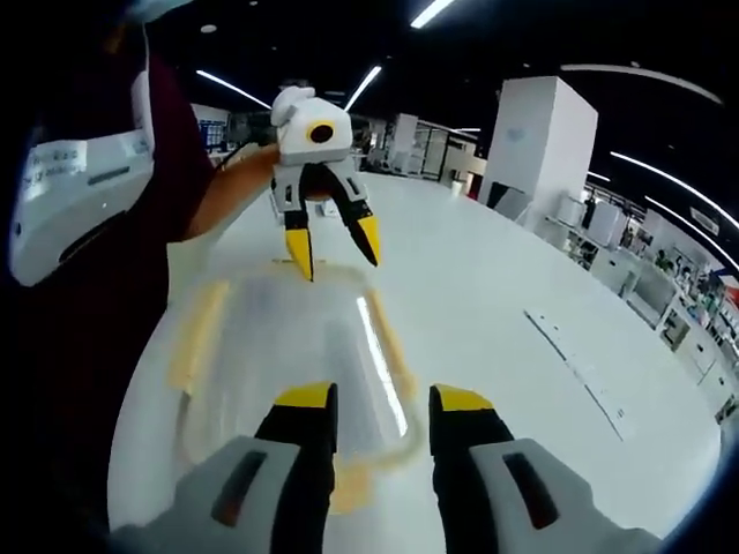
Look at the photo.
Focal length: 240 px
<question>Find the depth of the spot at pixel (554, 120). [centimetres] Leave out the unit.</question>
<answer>193</answer>
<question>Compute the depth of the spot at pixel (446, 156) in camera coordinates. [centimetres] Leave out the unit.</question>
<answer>547</answer>
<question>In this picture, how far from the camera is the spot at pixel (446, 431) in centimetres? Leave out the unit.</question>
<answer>8</answer>
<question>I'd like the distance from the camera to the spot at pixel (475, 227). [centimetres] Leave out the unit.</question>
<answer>92</answer>
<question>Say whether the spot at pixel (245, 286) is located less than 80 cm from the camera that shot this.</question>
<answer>yes</answer>
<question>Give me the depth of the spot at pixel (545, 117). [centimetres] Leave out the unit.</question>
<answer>196</answer>
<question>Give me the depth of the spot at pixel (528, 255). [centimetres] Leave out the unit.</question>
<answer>73</answer>
